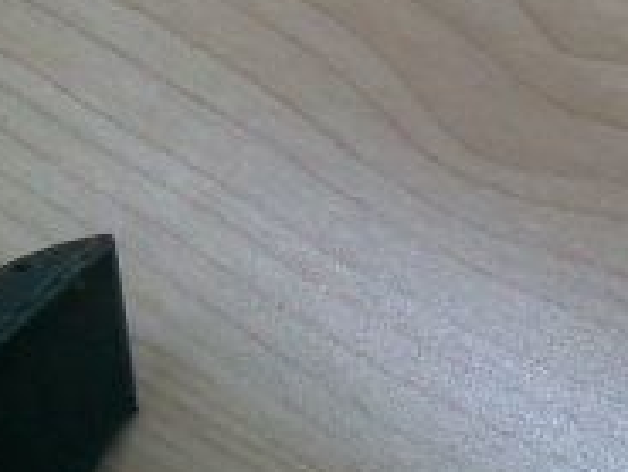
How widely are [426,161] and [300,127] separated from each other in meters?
0.02

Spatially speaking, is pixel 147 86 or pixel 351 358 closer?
pixel 351 358

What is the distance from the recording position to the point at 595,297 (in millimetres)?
98

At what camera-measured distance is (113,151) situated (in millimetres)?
119

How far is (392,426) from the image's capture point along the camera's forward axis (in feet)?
0.31

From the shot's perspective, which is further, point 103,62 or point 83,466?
point 103,62

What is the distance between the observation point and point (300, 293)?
0.10 m

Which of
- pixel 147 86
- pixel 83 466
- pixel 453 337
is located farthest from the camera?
pixel 147 86

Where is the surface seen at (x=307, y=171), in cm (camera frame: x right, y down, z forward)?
(-0.1, -1.0, 11.3)

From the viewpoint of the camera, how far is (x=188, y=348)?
0.10 meters

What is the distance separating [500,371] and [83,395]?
5.1 centimetres

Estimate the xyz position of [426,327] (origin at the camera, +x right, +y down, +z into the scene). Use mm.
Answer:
(15, 13, 100)

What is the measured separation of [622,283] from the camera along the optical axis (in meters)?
0.10

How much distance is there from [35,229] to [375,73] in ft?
0.18

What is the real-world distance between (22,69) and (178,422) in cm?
6.6

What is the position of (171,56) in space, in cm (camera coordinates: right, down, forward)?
(-2.3, -3.0, 12.6)

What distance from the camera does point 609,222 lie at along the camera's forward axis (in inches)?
4.04

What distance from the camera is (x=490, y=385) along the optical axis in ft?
0.31

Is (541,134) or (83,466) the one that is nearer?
(83,466)

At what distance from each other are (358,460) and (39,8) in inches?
3.71

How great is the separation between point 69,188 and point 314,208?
0.04m

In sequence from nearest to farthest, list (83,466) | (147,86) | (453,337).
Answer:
(83,466), (453,337), (147,86)

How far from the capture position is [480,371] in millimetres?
96
